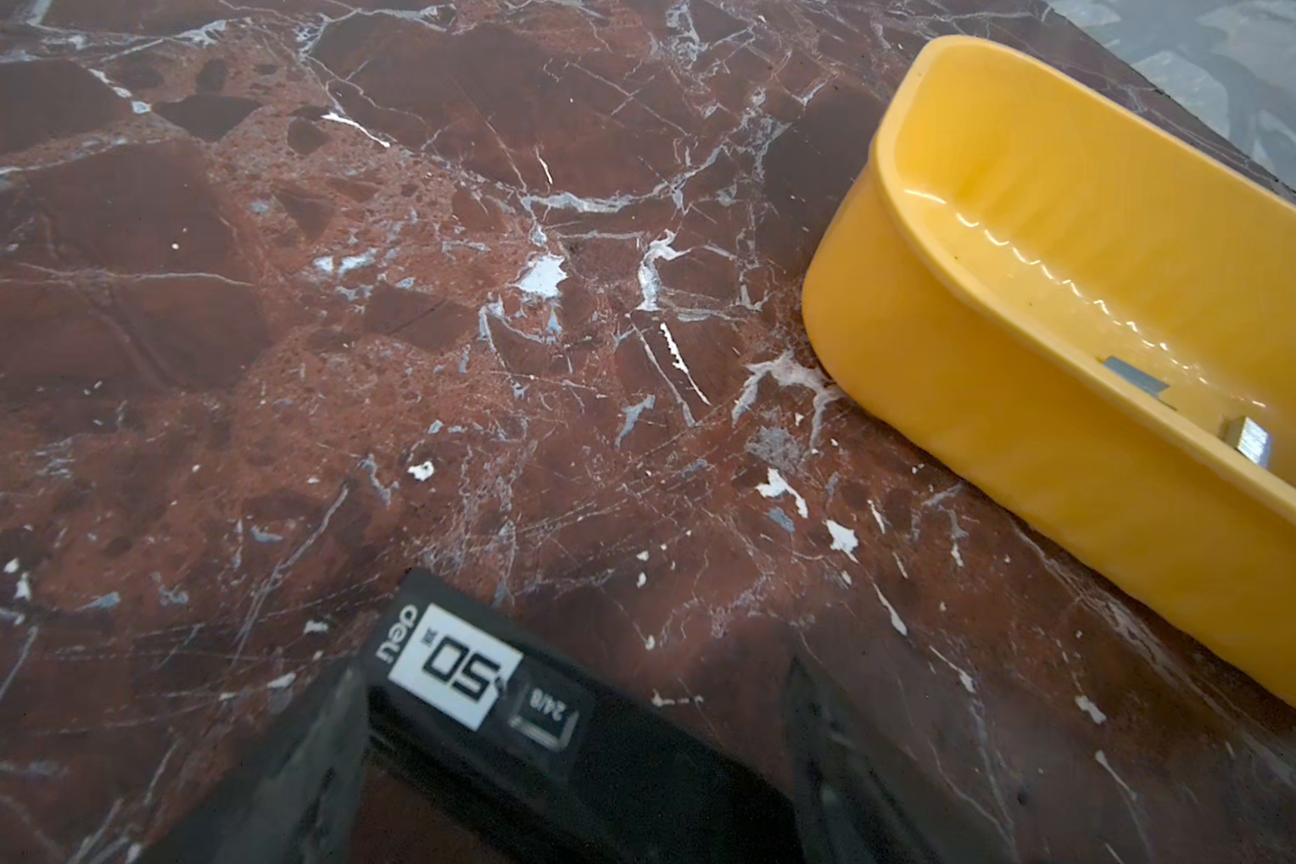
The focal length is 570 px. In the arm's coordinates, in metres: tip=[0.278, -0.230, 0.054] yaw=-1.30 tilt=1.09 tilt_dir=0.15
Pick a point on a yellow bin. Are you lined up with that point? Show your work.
Yellow bin: at (1048, 269)
Going straight down, the gripper lands at: (560, 699)
Offset right in the picture ≈ 0.234 m
Offset up in the picture ≈ 0.171 m
Picture right, in the arm's axes = (cos(yaw), sin(yaw)) = (cos(-1.30), sin(-1.30)) = (0.267, -0.964)
Picture up, in the arm's axes = (-sin(yaw), cos(yaw)) = (0.964, 0.267)
Move = offset right * picture right + offset up * picture up = 0.234 * (0.267, -0.964) + 0.171 * (0.964, 0.267) = (0.227, -0.180) m
Goal = tip + move = (0.278, -0.230) + (0.227, -0.180) = (0.505, -0.410) m
Distance to move = sqrt(0.227^2 + (-0.180)^2) = 0.290 m
Lined up (within 0.02 m)? 0.290 >= 0.02, so no
